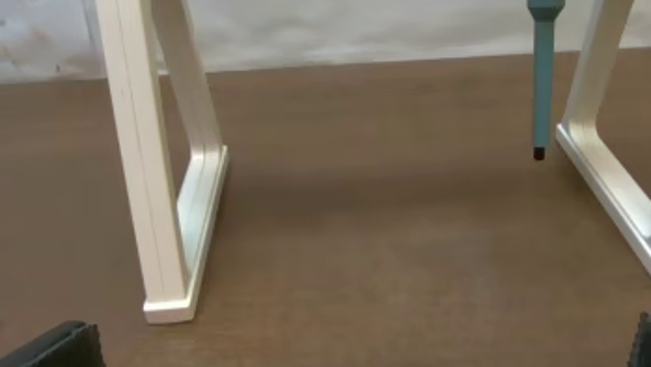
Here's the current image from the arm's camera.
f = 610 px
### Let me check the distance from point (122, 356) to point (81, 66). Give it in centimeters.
39.3cm.

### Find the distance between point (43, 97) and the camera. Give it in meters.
0.610m.

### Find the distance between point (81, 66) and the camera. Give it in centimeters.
63.5cm.

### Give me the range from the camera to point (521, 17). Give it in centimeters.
60.7cm.

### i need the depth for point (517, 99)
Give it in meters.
0.540m.

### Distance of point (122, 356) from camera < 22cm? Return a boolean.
False

